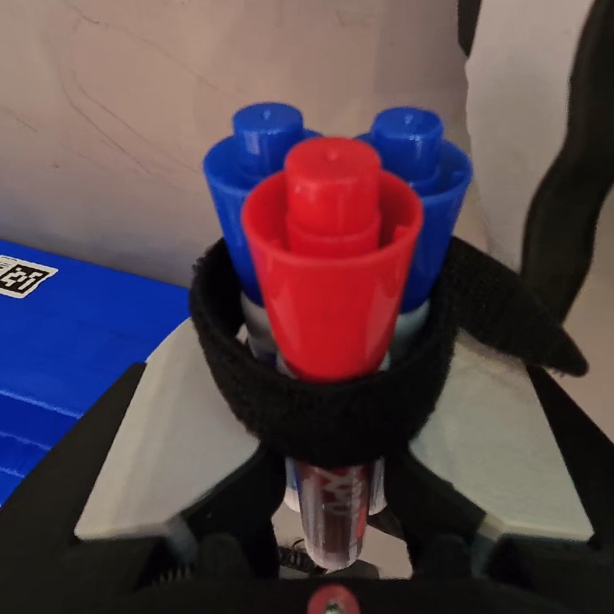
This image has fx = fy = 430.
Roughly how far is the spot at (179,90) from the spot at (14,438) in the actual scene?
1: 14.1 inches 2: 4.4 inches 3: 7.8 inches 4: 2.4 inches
1
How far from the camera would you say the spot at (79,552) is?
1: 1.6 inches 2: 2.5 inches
2
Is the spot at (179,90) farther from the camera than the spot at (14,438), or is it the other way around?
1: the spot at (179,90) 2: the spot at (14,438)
2
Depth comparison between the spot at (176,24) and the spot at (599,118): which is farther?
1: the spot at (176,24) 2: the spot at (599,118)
1
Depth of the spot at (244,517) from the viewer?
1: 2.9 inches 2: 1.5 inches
1
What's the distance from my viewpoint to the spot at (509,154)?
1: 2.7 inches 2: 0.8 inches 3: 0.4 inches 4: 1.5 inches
1
